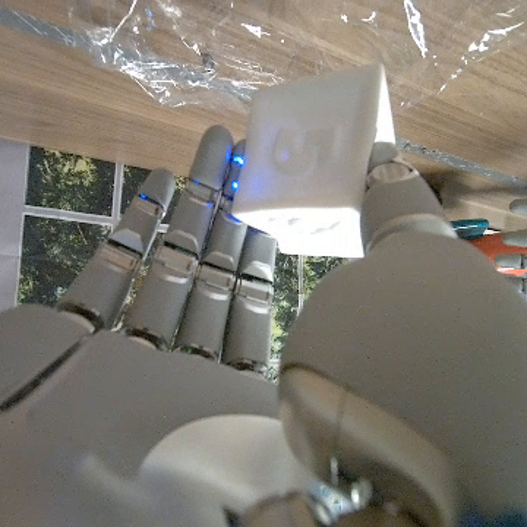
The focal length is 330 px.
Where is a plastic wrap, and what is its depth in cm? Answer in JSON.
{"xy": [202, 51], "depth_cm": 23.3}
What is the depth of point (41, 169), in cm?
44.7
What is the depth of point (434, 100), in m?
0.272
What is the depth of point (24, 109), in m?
0.337
